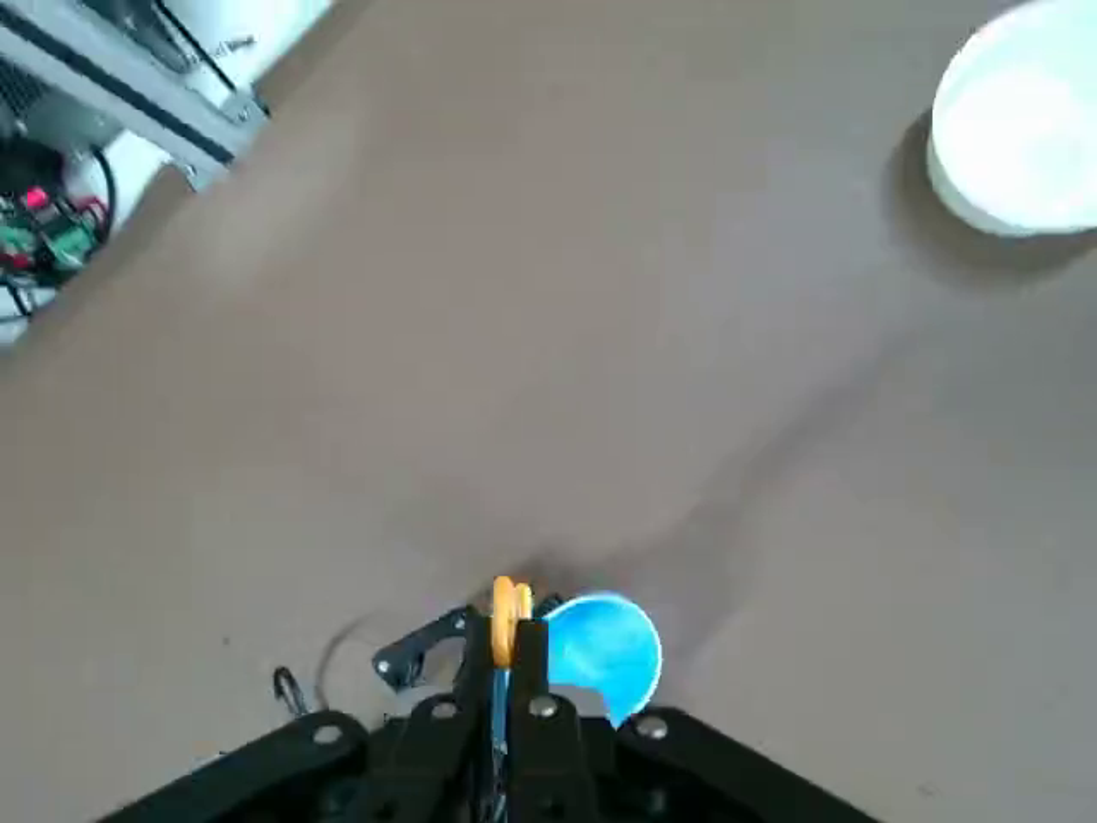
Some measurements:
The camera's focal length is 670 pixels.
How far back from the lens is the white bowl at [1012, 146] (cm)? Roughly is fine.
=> 37 centimetres
